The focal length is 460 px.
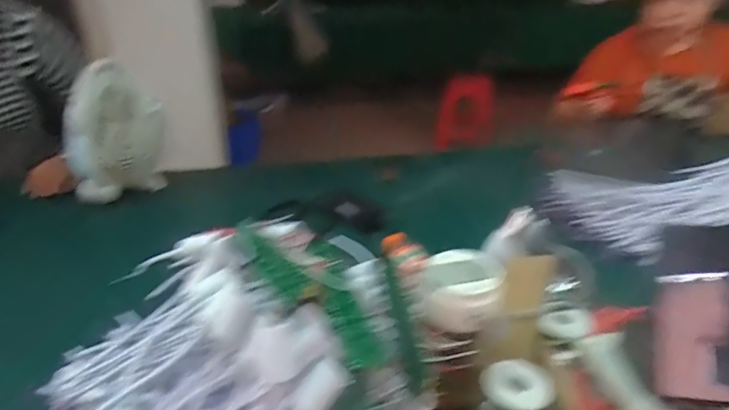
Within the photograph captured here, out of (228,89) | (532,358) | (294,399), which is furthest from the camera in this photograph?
(228,89)

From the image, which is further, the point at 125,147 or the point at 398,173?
the point at 398,173

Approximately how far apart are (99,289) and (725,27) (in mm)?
1857

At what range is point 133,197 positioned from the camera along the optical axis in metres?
1.022

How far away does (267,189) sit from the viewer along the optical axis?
1726mm

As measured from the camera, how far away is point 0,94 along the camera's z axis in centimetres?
95.8

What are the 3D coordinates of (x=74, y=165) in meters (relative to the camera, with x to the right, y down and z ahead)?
(-0.560, -0.076, 0.889)

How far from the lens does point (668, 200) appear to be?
913 millimetres

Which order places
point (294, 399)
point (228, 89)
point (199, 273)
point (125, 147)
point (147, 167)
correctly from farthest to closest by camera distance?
1. point (228, 89)
2. point (147, 167)
3. point (125, 147)
4. point (199, 273)
5. point (294, 399)

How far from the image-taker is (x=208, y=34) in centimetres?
227.8

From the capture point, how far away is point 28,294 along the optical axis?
3.305 feet

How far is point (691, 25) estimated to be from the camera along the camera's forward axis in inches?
53.90

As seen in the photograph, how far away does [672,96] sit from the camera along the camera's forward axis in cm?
139.2

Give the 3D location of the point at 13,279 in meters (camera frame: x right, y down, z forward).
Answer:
(-0.731, 0.155, 0.957)

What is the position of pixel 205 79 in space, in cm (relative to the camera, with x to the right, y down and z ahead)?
(-81.2, -64.2, 236.4)

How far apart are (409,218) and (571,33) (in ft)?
6.921

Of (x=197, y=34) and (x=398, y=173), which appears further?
(x=197, y=34)

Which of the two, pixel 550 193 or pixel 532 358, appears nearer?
pixel 532 358

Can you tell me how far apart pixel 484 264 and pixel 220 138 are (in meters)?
2.402

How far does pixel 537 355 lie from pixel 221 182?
4.180 feet

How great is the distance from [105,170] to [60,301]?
0.385m

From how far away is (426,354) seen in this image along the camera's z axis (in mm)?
441

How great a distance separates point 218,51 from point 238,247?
2.253 meters
